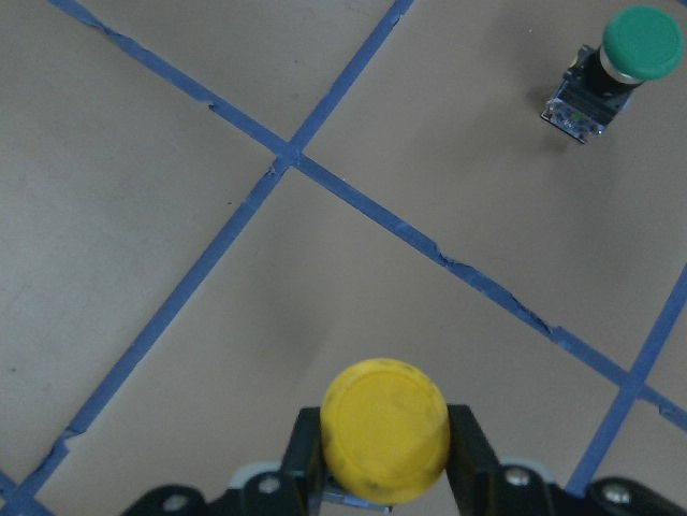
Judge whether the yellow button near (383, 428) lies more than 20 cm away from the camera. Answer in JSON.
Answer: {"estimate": false}
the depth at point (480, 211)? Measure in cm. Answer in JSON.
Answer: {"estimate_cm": 29.8}
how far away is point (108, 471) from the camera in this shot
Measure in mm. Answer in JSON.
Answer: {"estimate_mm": 270}
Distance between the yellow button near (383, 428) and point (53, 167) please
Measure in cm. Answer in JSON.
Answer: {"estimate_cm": 26.9}
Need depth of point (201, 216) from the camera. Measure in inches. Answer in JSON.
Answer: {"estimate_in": 11.7}
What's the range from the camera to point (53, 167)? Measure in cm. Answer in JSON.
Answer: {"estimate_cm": 30.1}
